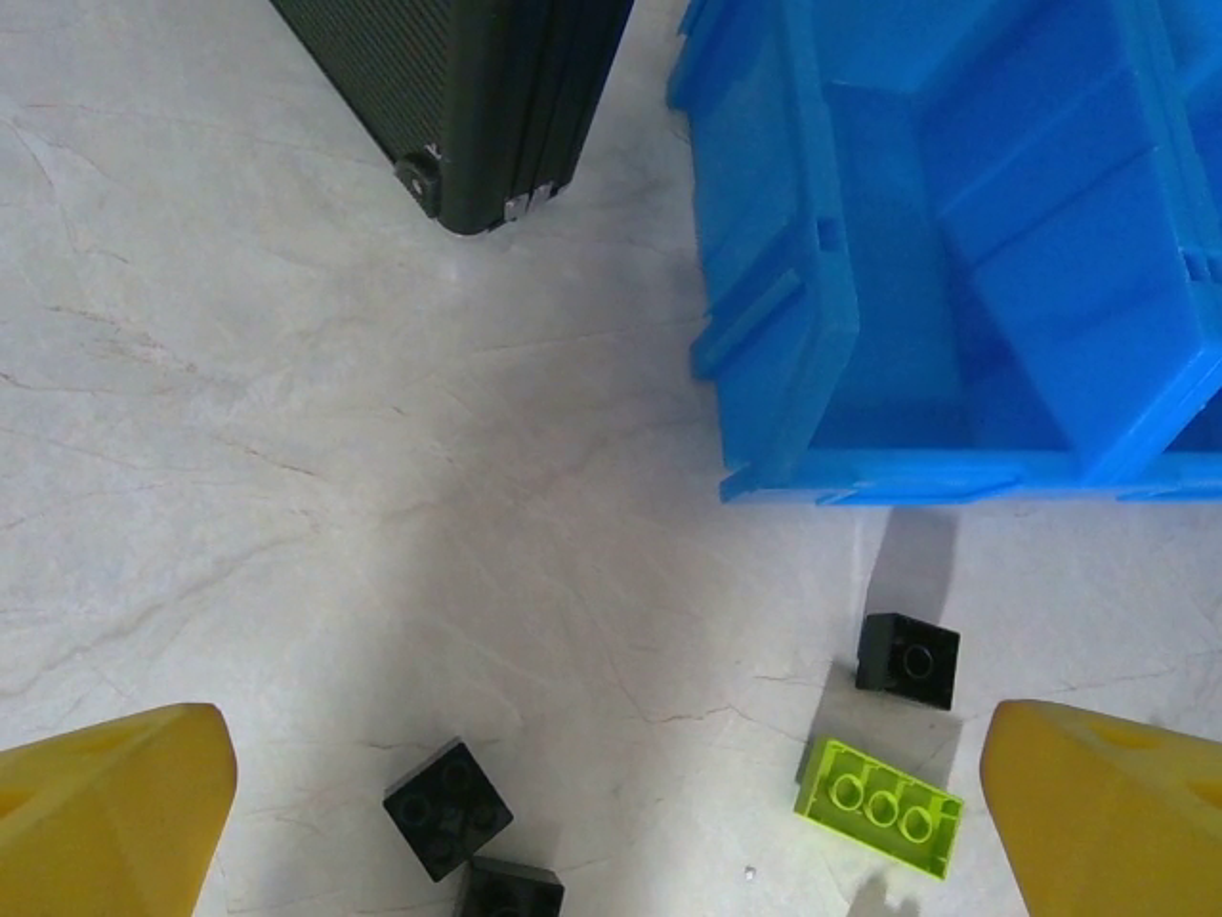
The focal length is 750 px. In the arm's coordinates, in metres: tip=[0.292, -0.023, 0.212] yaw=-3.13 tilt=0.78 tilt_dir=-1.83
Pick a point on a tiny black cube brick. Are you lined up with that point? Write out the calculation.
Tiny black cube brick: pixel (447, 810)
Where the gripper would land if lowered vertically: (466, 708)
Gap right in the image: about -0.006 m
Gap up in the image: about -0.032 m
Image right, in the arm's axes = (cos(yaw), sin(yaw)) = (cos(-3.13), sin(-3.13)) = (-1.000, -0.012)
Image up, in the arm's axes = (-sin(yaw), cos(yaw)) = (0.012, -1.000)
Move = gap right * image right + gap up * image up = -0.006 * (-1.000, -0.012) + (-0.032) * (0.012, -1.000) = (0.006, 0.032) m
New position = tip + move = (0.292, -0.023) + (0.006, 0.032) = (0.298, 0.009) m
Length of the move = sqrt(0.006^2 + 0.032^2) = 0.033 m
Lined up (within 0.02 m)? 0.033 >= 0.02, so no
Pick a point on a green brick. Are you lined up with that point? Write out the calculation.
Green brick: pixel (854, 793)
Where the gripper would land if lowered vertically: (466, 708)
Gap right in the image: about 0.149 m
Gap up in the image: about -0.034 m
Image right, in the arm's axes = (cos(yaw), sin(yaw)) = (cos(-3.13), sin(-3.13)) = (-1.000, -0.012)
Image up, in the arm's axes = (-sin(yaw), cos(yaw)) = (0.012, -1.000)
Move = gap right * image right + gap up * image up = 0.149 * (-1.000, -0.012) + (-0.034) * (0.012, -1.000) = (-0.149, 0.032) m
New position = tip + move = (0.292, -0.023) + (-0.149, 0.032) = (0.143, 0.009) m
Length of the move = sqrt((-0.149)^2 + 0.032^2) = 0.152 m
Lined up (within 0.02 m)? 0.152 >= 0.02, so no
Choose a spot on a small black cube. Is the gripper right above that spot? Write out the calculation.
Small black cube: pixel (499, 889)
Where the gripper would land if lowered vertically: (466, 708)
Gap right in the image: about 0.011 m
Gap up in the image: about -0.056 m
Image right, in the arm's axes = (cos(yaw), sin(yaw)) = (cos(-3.13), sin(-3.13)) = (-1.000, -0.012)
Image up, in the arm's axes = (-sin(yaw), cos(yaw)) = (0.012, -1.000)
Move = gap right * image right + gap up * image up = 0.011 * (-1.000, -0.012) + (-0.056) * (0.012, -1.000) = (-0.012, 0.056) m
New position = tip + move = (0.292, -0.023) + (-0.012, 0.056) = (0.280, 0.033) m
Length of the move = sqrt((-0.012)^2 + 0.056^2) = 0.057 m
Lined up (within 0.02 m)? 0.057 >= 0.02, so no
